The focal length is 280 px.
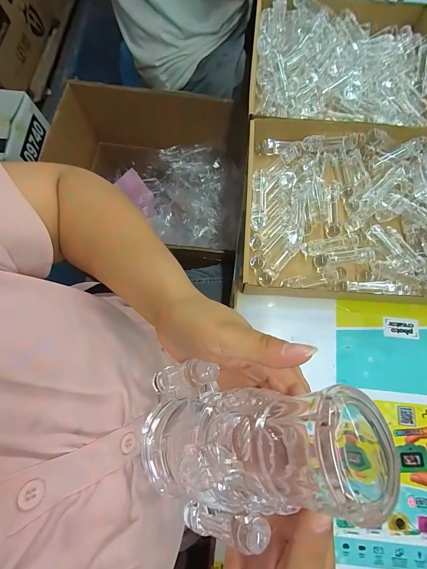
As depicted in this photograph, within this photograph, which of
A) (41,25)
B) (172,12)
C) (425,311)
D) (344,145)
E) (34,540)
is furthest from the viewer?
(41,25)

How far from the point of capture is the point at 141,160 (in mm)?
960

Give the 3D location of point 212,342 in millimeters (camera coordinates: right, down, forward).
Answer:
(0, 36, 173)

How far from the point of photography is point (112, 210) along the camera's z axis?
0.30m

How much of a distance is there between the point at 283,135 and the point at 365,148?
0.13 meters

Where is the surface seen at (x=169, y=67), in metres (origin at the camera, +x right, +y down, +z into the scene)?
(-0.110, -0.562, 0.754)

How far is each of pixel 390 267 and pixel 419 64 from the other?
0.37 meters

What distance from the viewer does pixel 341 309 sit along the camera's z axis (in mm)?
402

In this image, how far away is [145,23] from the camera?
0.70 m

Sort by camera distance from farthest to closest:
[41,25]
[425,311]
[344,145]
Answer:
[41,25] → [344,145] → [425,311]

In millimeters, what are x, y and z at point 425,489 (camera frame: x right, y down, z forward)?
(269, 259, 337)

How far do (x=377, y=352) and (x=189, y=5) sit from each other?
2.737 ft

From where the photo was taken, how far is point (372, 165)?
43.6 cm

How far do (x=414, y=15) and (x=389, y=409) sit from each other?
674 mm

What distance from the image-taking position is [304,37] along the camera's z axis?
0.48m

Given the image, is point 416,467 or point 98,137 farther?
point 98,137

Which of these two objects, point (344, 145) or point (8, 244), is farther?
point (344, 145)

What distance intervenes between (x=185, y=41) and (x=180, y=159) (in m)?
0.26

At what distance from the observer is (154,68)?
0.77m

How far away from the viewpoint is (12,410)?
7.21 inches

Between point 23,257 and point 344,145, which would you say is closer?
point 23,257

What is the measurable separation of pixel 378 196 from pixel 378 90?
6.83 inches

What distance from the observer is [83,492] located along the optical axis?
7.92 inches
